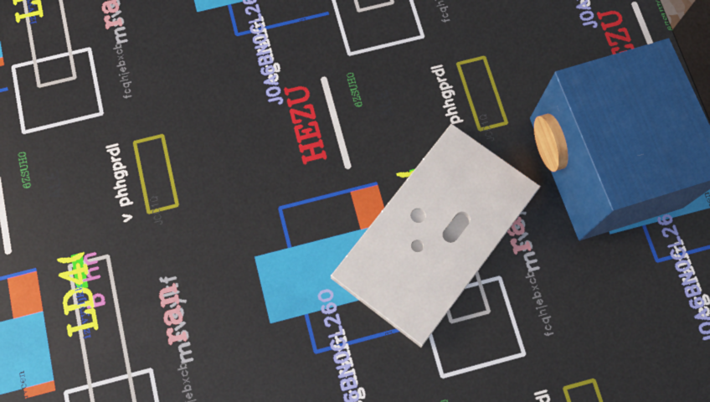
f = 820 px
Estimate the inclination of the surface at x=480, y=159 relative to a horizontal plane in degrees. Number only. 0
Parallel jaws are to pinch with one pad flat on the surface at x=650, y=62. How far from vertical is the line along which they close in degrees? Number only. 0
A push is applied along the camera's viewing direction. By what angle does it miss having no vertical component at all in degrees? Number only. 74
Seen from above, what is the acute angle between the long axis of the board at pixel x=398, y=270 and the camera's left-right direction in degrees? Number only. 52
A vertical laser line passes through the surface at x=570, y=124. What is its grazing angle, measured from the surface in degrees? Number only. 0
